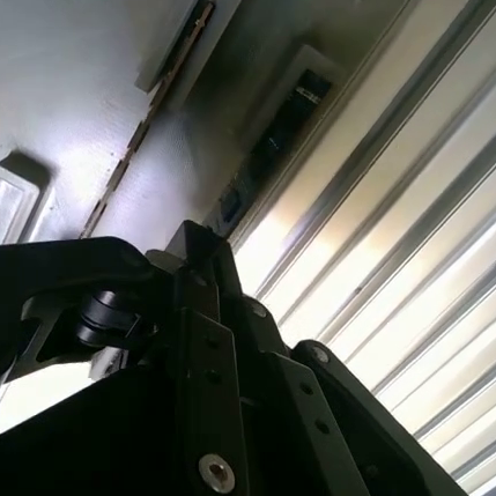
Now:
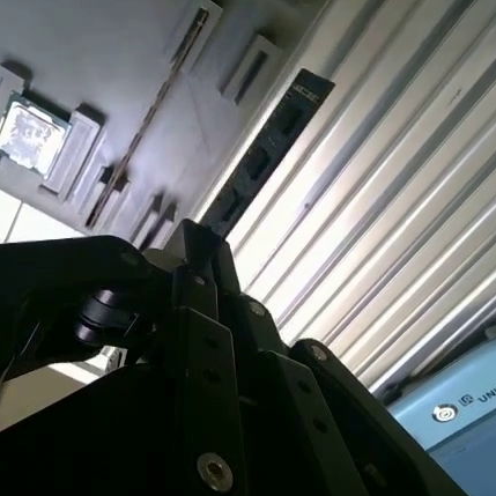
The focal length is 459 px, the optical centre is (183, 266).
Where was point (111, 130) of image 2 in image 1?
[61, 191]
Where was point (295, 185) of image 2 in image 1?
[344, 271]
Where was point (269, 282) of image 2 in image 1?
hidden
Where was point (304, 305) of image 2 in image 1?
hidden
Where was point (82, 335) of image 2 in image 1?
on the gripper
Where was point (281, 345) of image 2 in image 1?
on the gripper
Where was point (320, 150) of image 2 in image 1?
[386, 222]
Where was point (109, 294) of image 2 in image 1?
on the gripper
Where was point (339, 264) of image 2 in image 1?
[401, 375]
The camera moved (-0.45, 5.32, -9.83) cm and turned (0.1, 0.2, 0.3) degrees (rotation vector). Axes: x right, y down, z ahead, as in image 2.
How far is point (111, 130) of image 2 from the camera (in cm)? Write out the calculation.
Same point in image 1: (61, 191)
Lens distortion: small
Corrected for the turn = (61, 191) rotated by (-0.1, -0.2, -0.3) degrees = (59, 192)
Shift in y = 192 - 130 = 62 px
Pixels from centre = 192 - 266 = -74 px
Depth = (focal length * move down - pixels from centre * move ahead) / shift = (459 * 5.32 - (-74) * (-9.83)) / 62 = (2441.88 - 727.42) / 62 = 1714.46 / 62 = 27.7 cm
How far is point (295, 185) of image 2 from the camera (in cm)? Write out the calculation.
Same point in image 1: (344, 271)
Lens distortion: small
Corrected for the turn = (344, 271) rotated by (-0.1, -0.2, -0.3) degrees = (342, 271)
Shift in y = 271 - 185 = 86 px
Pixels from centre = 271 - 266 = 5 px
Depth = (focal length * move down - pixels from centre * move ahead) / shift = (459 * 5.32 - 5 * (-9.83)) / 86 = (2441.88 - (-49.15)) / 86 = 2491.03 / 86 = 29.0 cm
